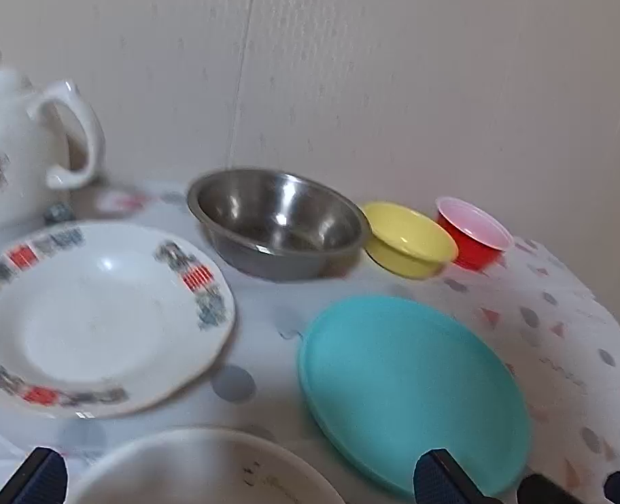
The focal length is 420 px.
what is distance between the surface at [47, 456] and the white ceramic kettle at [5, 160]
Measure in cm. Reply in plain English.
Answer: It's about 28.9 cm.
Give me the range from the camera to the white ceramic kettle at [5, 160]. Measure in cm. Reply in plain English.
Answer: Roughly 26.6 cm.
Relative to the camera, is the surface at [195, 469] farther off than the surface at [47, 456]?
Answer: yes
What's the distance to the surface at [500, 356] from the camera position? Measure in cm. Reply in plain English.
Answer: Maybe 38.0 cm.
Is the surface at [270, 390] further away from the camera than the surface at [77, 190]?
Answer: no
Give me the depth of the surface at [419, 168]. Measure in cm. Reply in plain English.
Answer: 61.2 cm.
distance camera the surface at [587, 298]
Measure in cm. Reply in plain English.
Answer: About 58.0 cm.
